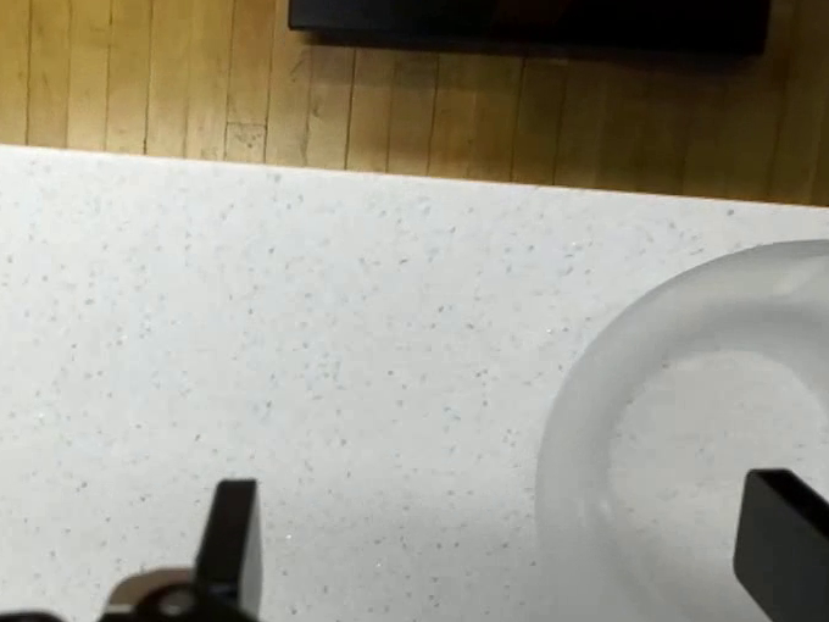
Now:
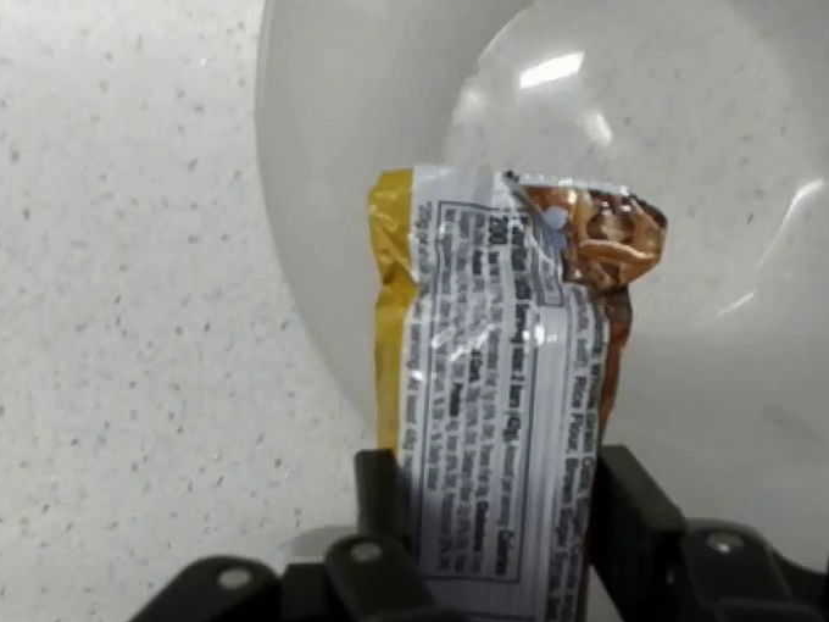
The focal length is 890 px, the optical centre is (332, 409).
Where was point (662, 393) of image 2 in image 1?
[743, 601]
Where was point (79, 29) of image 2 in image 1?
[387, 370]
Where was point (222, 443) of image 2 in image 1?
[460, 616]
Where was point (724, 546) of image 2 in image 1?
on the gripper
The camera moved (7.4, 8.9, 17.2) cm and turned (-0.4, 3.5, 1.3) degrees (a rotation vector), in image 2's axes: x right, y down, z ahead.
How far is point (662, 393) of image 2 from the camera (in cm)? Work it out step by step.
Match in image 1: (743, 601)
Lens distortion: small
Without the rotation = (743, 601) rotated by (0.4, -3.5, -1.3) degrees = (682, 581)
Shift in y = 581 - 393 = 188 px
Pixels from centre = 581 - 409 = 172 px
Depth = (focal length * move down - pixels from centre * move ahead) / shift = (890 * 8.9 - 172 * 17.2) / 188 = (7921 - 2958.4) / 188 = 4962.6 / 188 = 26.4 cm
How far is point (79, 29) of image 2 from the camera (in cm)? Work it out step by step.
Match in image 1: (387, 370)
Lens distortion: small
Without the rotation = (387, 370) rotated by (0.4, -3.5, -1.3) degrees = (332, 363)
Shift in y = 363 - 29 = 334 px
Pixels from centre = 363 - 409 = -46 px
Depth = (focal length * move down - pixels from centre * move ahead) / shift = (890 * 8.9 - (-46) * 17.2) / 334 = (7921 - (-791.2)) / 334 = 8712.2 / 334 = 26.1 cm
